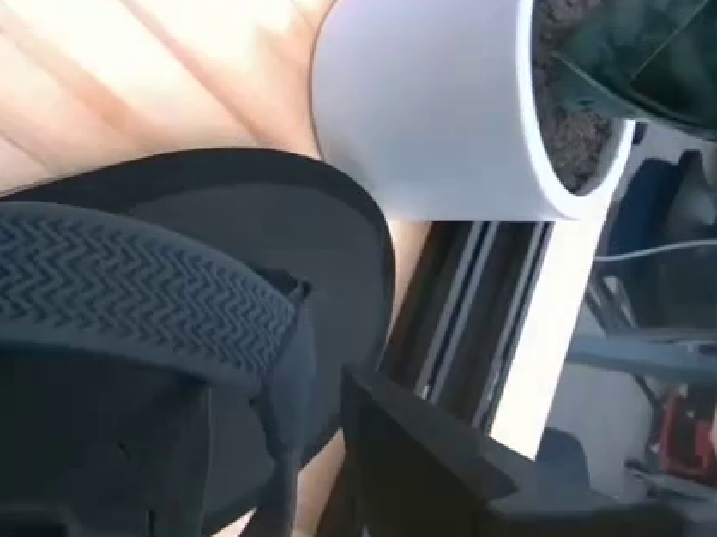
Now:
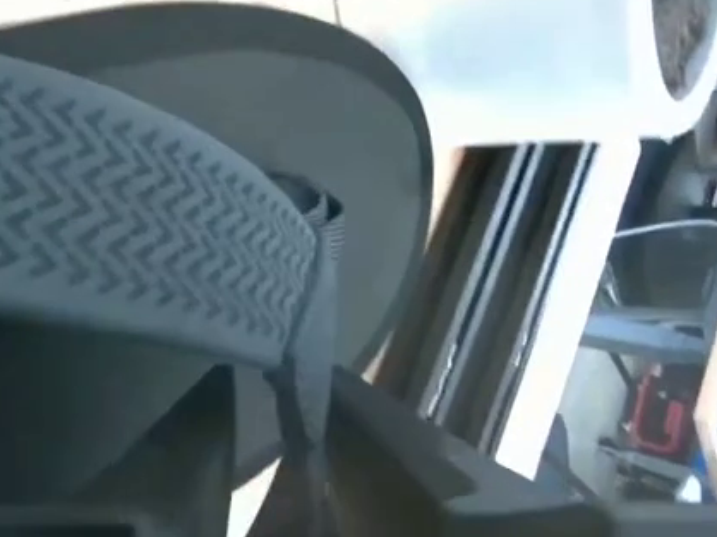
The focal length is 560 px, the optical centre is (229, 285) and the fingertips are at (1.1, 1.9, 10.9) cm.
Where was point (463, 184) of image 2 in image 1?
[431, 248]
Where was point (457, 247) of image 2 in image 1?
[427, 300]
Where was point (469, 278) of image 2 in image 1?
[438, 326]
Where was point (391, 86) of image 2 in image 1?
[352, 200]
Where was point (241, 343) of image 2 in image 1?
[230, 376]
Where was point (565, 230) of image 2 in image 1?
[528, 284]
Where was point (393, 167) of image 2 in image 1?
[361, 257]
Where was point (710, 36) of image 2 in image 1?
[618, 135]
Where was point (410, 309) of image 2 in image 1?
[388, 351]
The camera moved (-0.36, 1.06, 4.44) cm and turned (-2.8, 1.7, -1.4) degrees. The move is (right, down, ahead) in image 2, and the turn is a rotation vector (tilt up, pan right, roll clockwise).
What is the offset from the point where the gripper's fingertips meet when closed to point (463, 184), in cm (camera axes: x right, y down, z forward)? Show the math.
Match in image 1: (431, 248)
Lens distortion: small
Without the rotation = (431, 248) rotated by (2.8, -1.7, 1.4) degrees = (414, 226)
Disparity in x = 414 - 463 = -49 px
Pixels from centre = 414 - 229 = 185 px
Depth = (focal length * move right - pixels from centre * move ahead) / disparity = (560 * (-0.36) - 185 * 4.44) / (-49) = (-201.6 - 821.4) / (-49) = -1023 / (-49) = 20.9 cm
Right of the camera = (x - centre x) * depth / focal length = (463 - 229) * 20.9 / 560 = 8.7 cm
Down from the camera = (y - centre y) * depth / focal length = (184 - 285) * 20.9 / 560 = -3.8 cm
From the fingertips = (right, down, depth) - fingertips = (8.7, -3.8, 20.9) - (1.1, 1.9, 10.9) = (7.6, -5.7, 10.0) cm
Would closing now pinch that exact spot? no
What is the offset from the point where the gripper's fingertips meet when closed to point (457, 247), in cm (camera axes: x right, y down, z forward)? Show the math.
Match in image 1: (427, 300)
Lens distortion: small
Without the rotation = (427, 300) rotated by (2.8, -1.7, 1.4) degrees = (408, 277)
Disparity in x = 408 - 457 = -49 px
Pixels from centre = 408 - 229 = 179 px
Depth = (focal length * move right - pixels from centre * move ahead) / disparity = (560 * (-0.36) - 179 * 4.44) / (-49) = (-201.6 - 794.76) / (-49) = -996.36 / (-49) = 20.3 cm
Right of the camera = (x - centre x) * depth / focal length = (457 - 229) * 20.3 / 560 = 8.3 cm
Down from the camera = (y - centre y) * depth / focal length = (247 - 285) * 20.3 / 560 = -1.4 cm
From the fingertips = (right, down, depth) - fingertips = (8.3, -1.4, 20.3) - (1.1, 1.9, 10.9) = (7.2, -3.3, 9.4) cm
Would closing now pinch that exact spot? no
